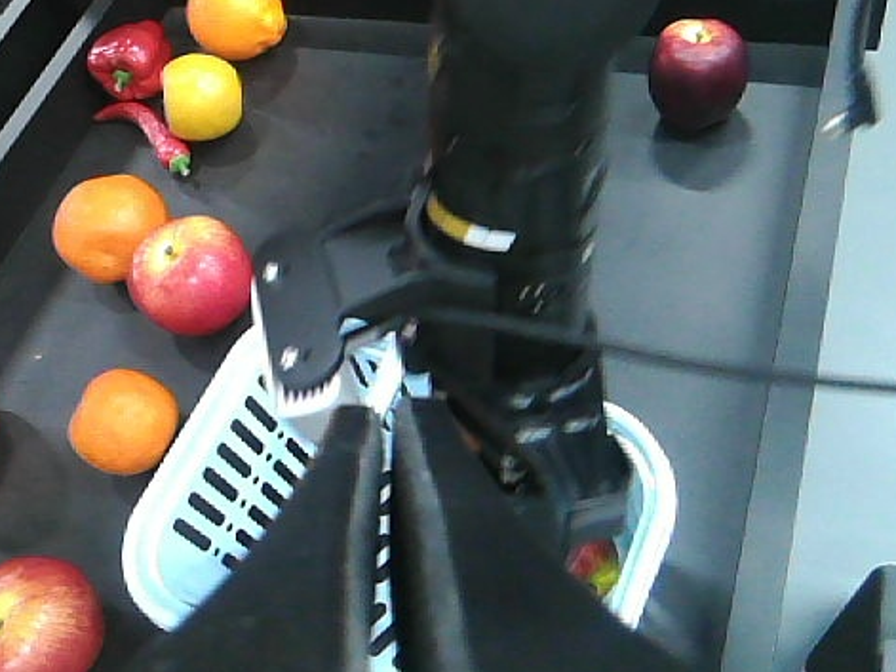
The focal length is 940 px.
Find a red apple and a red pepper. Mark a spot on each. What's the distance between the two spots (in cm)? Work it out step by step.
Red apple: at (29, 617), depth: about 59.7 cm
Red pepper: at (126, 59), depth: about 93.6 cm
Gap across the image: about 41.5 cm
Depth gap = 93.6 - 59.7 = 33.9 cm
Straight-line distance = sqrt(gap across the image^2 + depth gap^2) = sqrt(41.5^2 + 33.9^2) = 53.6 cm
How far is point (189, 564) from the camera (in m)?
0.559
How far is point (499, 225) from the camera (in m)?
0.305
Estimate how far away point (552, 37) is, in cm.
26.0
